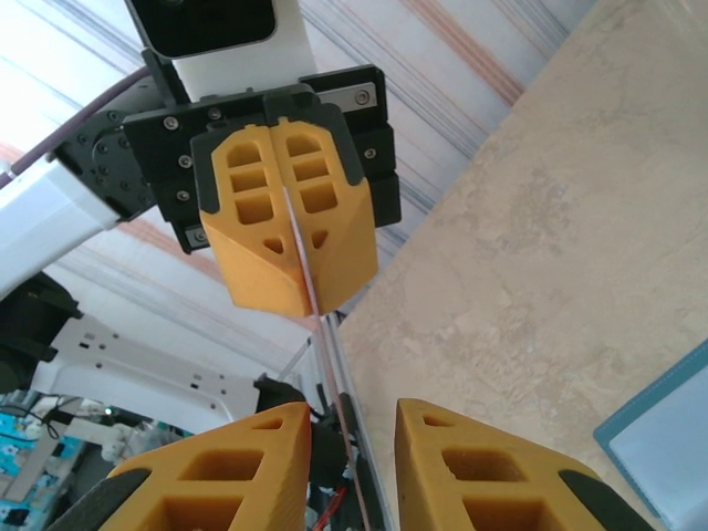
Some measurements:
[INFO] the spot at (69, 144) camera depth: 24 centimeters.
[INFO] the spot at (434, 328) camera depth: 53 centimeters.
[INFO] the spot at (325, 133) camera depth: 14 centimeters.
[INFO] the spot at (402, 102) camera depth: 67 centimeters.
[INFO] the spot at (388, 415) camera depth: 51 centimeters.
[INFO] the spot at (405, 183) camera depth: 73 centimeters.
